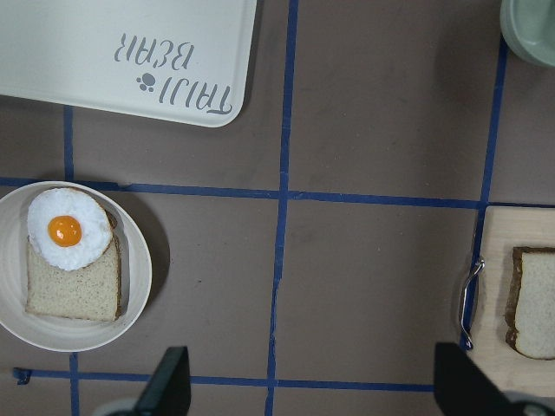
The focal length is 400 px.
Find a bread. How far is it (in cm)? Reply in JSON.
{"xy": [531, 303], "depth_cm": 47.0}
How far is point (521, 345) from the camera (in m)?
0.477
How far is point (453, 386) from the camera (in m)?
0.129
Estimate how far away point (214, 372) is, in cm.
50.4
